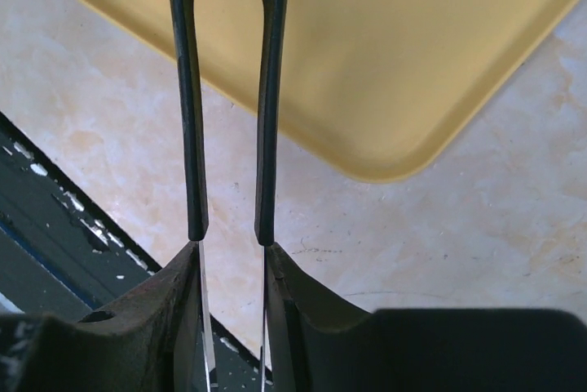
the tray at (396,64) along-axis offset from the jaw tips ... 8 cm
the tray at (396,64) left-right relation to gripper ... right
